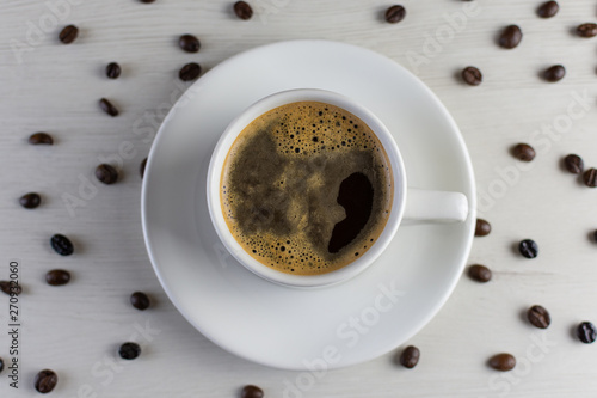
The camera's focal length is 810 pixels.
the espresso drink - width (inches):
3.0
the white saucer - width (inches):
6.0
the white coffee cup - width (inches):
3.1
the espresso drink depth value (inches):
14.1
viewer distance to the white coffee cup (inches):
13.3
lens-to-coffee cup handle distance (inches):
13.3
